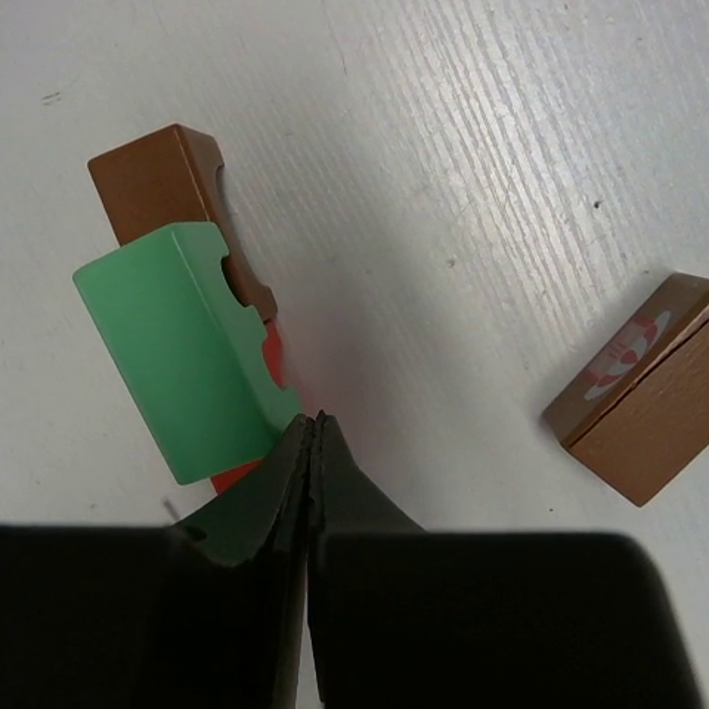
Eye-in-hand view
Question: Were this image turned on its side counterclockwise, would the brown block at pixel (699,350) be shown above or below the green block at pixel (183,343)?
Answer: above

Question: In Hebrew reading order, which of the brown block at pixel (699,350) or the green block at pixel (183,343) would be read first?
Answer: the brown block

